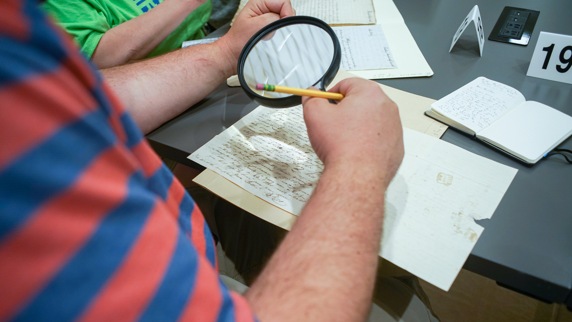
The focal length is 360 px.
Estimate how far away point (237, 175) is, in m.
0.473
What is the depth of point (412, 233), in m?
0.395
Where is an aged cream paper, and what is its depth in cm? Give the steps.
Pixel: (410, 196)
Edge pixels: (198, 150), (488, 216)
Apparent size = √((488 − 198)² + (216 − 150)²) = 297 px
Physical size ≈ 36.4 cm
Distance = focal length × physical size ÷ apparent size = 360 × 36.4 ÷ 297 = 44.1 cm
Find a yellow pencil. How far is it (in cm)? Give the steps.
Pixel: (299, 91)
Edge pixels: (256, 86), (343, 96)
Apparent size = √((343 − 256)² + (96 − 86)²) = 88 px
Physical size ≈ 10.0 cm
Distance = focal length × physical size ÷ apparent size = 360 × 10.0 ÷ 88 = 40.9 cm
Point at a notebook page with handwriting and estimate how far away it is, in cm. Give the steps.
Pixel: (479, 103)
Edge pixels: (435, 110), (523, 96)
Apparent size = √((523 − 435)² + (110 − 96)²) = 89 px
Physical size ≈ 12.8 cm
Distance = focal length × physical size ÷ apparent size = 360 × 12.8 ÷ 89 = 51.8 cm
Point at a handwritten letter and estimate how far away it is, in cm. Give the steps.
Pixel: (267, 157)
Edge pixels: (213, 138), (320, 175)
Apparent size = √((320 − 213)² + (175 − 138)²) = 113 px
Physical size ≈ 15.4 cm
Distance = focal length × physical size ÷ apparent size = 360 × 15.4 ÷ 113 = 49.1 cm
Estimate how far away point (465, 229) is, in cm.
39.2
